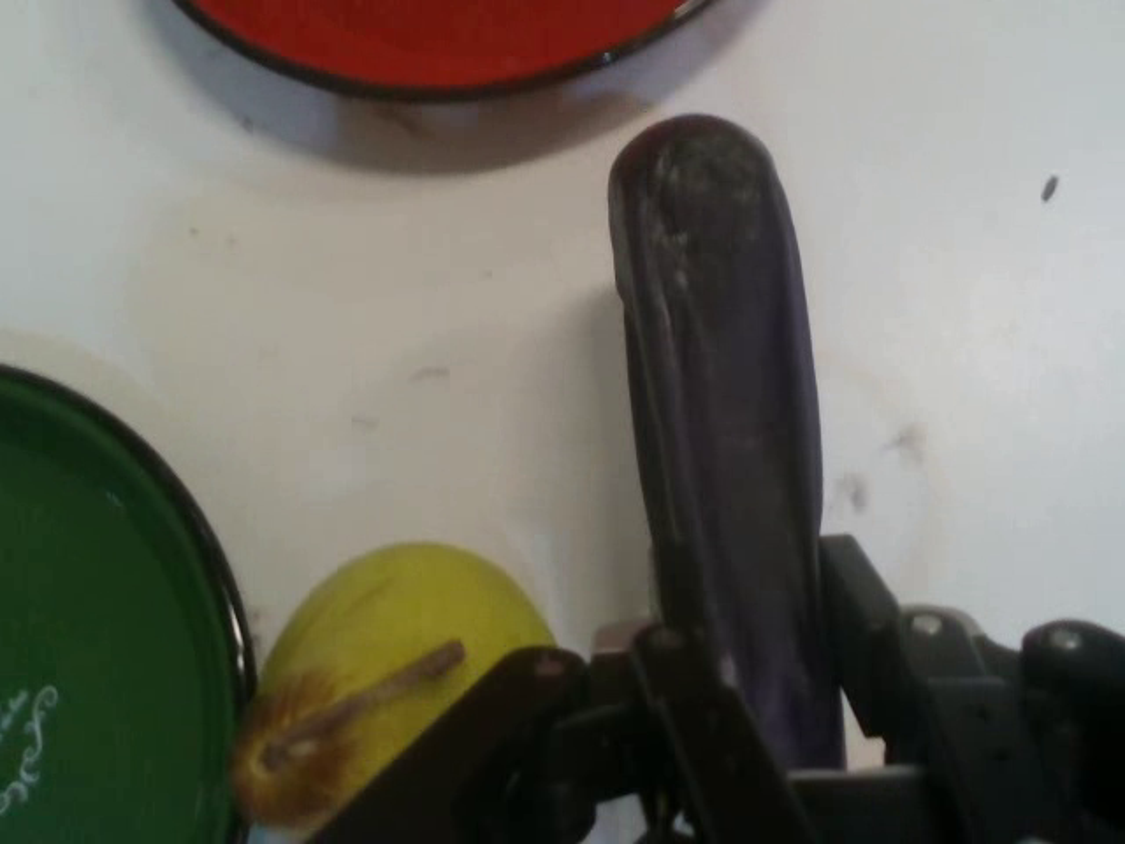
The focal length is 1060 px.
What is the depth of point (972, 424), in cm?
29.7
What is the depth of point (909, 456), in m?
0.298
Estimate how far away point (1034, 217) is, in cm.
30.6
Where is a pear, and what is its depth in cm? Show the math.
Pixel: (412, 623)
Edges: (233, 774), (496, 566)
Size in pixels = sqrt((496 - 233)**2 + (774 - 566)**2) = 335 px
Actual size ~ 8.0 cm
Distance = focal length * actual size / size in pixels = 1060 * 8.0 / 335 = 25.3 cm
